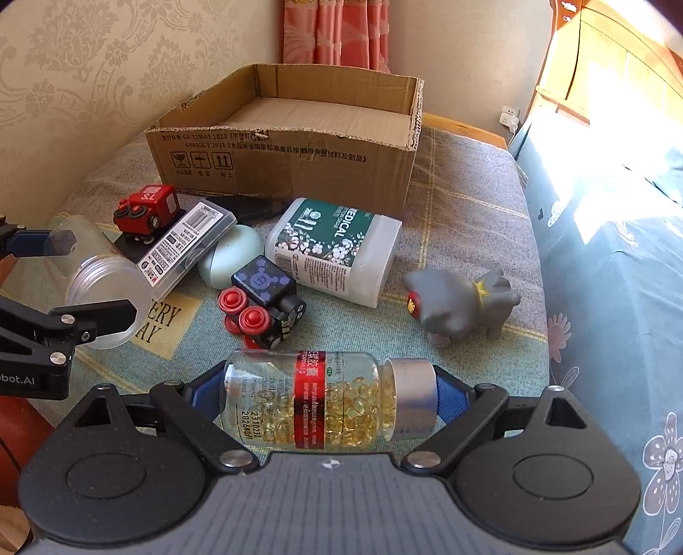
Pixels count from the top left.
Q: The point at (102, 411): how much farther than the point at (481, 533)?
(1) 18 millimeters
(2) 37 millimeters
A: 2
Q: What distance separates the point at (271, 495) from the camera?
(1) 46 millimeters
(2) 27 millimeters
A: 1
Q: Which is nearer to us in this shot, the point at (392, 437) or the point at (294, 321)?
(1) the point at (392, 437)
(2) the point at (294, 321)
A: 1
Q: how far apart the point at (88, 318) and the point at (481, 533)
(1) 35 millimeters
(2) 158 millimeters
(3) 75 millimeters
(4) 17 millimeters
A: 2
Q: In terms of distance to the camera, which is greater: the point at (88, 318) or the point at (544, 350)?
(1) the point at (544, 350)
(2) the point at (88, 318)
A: 1
